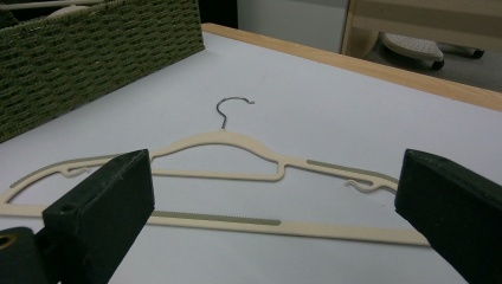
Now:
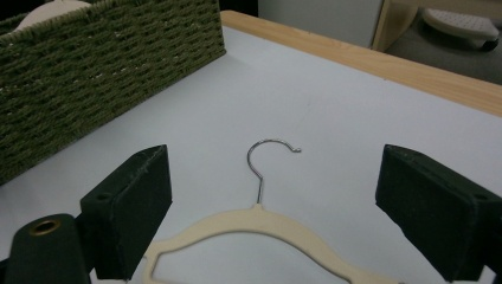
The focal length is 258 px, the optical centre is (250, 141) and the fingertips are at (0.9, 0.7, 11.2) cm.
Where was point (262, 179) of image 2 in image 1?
[226, 118]
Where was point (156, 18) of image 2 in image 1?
[152, 16]
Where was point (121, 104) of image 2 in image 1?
[123, 78]
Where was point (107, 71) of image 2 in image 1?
[115, 51]
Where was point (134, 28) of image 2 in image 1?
[136, 22]
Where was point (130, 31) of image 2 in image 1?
[134, 23]
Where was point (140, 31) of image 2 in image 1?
[140, 24]
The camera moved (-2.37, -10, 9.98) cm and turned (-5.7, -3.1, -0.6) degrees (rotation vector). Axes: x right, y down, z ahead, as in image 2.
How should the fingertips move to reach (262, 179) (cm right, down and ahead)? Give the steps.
In image 1: (226, 118)
Lens distortion: small
Without the rotation = (226, 118) rotated by (5.7, 3.1, 0.6) degrees = (240, 92)
Parallax in y = 92 - 179 = -87 px
Pixels from centre = 92 - 141 = -49 px
Depth = (focal length × move down - pixels from centre × move ahead) / parallax = (258 × (-10) - (-49) × 9.98) / (-87) = (-2580 - (-489.02)) / (-87) = -2090.98 / (-87) = 24.0 cm
Right of the camera = (x - centre x) × depth / focal length = (262 - 250) × 24.0 / 258 = 1.1 cm
Down from the camera = (y - centre y) × depth / focal length = (179 - 141) × 24.0 / 258 = 3.5 cm
From the fingertips = (right, down, depth) - fingertips = (1.1, 3.5, 24.0) - (0.9, 0.7, 11.2) = (0.2, 2.8, 12.8) cm
Between the fingers? no
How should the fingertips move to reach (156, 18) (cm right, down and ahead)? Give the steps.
In image 1: (152, 16)
Lens distortion: small
Without the rotation = (152, 16) rotated by (5.7, 3.1, 0.6) degrees = (164, -16)
Parallax in y = -16 - 18 = -34 px
Pixels from centre = -16 - 141 = -157 px
Depth = (focal length × move down - pixels from centre × move ahead) / parallax = (258 × (-10) - (-157) × 9.98) / (-34) = (-2580 - (-1566.86)) / (-34) = -1013.14 / (-34) = 29.8 cm
Right of the camera ≈ -10.9 cm
Down from the camera ≈ -14.3 cm
From the fingertips = (right, down, depth) - fingertips = (-10.9, -14.3, 29.8) - (0.9, 0.7, 11.2) = (-11.8, -15.0, 18.6) cm
Between the fingers? no
